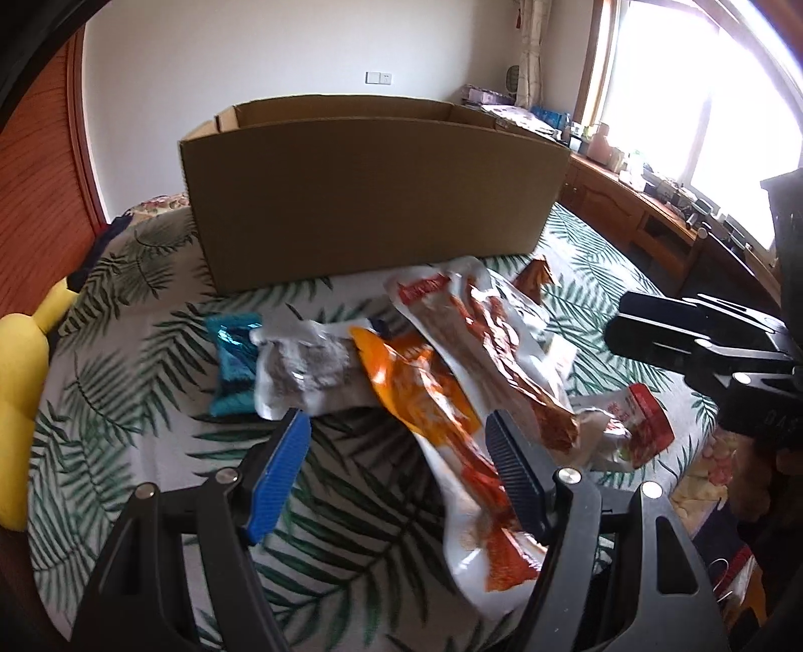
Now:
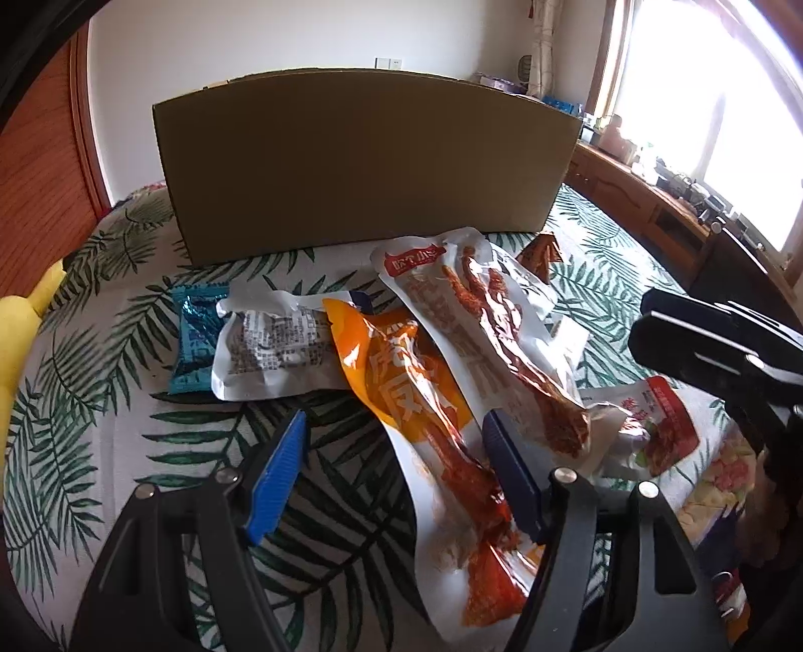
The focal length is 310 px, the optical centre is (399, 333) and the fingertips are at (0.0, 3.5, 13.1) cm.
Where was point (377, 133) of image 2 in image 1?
[387, 174]
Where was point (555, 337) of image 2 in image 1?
[547, 353]
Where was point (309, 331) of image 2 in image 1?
[341, 357]
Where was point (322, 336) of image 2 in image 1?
[352, 361]
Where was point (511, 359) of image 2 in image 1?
[511, 375]
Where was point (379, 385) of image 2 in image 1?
[405, 401]
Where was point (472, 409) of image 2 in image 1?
[480, 418]
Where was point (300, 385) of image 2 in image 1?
[335, 404]
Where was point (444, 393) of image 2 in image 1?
[457, 406]
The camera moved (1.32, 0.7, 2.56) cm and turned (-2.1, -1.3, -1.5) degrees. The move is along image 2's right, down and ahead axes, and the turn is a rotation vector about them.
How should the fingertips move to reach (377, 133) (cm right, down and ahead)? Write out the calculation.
Match in image 1: (387, 174)
Lens distortion: too large to triangulate
Depth ≈ 15.3 cm
Right of the camera ≈ -1.3 cm
Down from the camera ≈ -11.6 cm
Offset = (right, down, depth) - fingertips = (-1.3, -11.6, 15.3) - (0.0, 3.5, 13.1) = (-1.3, -15.1, 2.2) cm
Between the fingers? no
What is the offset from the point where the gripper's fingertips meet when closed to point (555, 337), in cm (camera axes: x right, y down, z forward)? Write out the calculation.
Match in image 1: (547, 353)
Lens distortion: small
Without the rotation = (547, 353) rotated by (2.1, 1.3, 1.5) degrees = (555, 346)
Shift in y = 346 - 337 = 9 px, too small to triangulate
Depth ≈ 15.4 cm
Right of the camera ≈ 8.5 cm
Down from the camera ≈ 0.2 cm
Offset = (right, down, depth) - fingertips = (8.5, 0.2, 15.4) - (0.0, 3.5, 13.1) = (8.5, -3.3, 2.3) cm
Between the fingers? no
